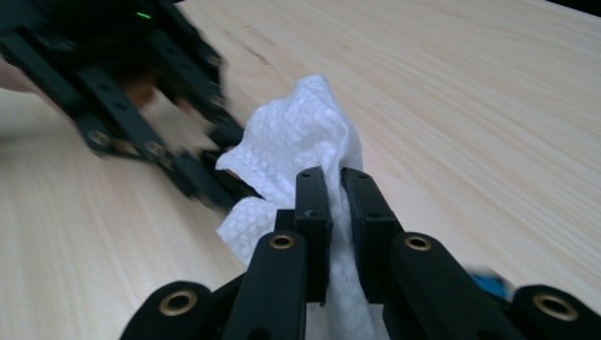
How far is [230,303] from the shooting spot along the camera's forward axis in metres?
0.064

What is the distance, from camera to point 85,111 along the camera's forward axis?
13.6 centimetres

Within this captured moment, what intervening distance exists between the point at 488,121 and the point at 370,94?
9.5cm

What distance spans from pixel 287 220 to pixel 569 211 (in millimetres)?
200

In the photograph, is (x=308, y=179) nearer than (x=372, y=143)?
Yes

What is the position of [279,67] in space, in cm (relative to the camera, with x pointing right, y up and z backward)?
(-2.0, 10.0, -30.1)

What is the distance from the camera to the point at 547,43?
0.311 m

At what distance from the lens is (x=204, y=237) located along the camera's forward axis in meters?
0.187

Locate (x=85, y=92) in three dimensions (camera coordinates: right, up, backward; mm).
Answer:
(-98, 35, -139)

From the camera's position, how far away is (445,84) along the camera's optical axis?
274 millimetres

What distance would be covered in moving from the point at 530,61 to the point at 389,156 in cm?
19.5

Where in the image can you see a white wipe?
(305, 149)

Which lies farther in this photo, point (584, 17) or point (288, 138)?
point (584, 17)

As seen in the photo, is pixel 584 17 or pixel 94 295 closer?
pixel 94 295

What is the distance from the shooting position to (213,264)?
6.95 inches

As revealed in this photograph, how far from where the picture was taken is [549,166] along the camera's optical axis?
0.212 meters

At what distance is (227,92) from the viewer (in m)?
0.278

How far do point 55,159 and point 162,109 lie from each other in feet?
0.283
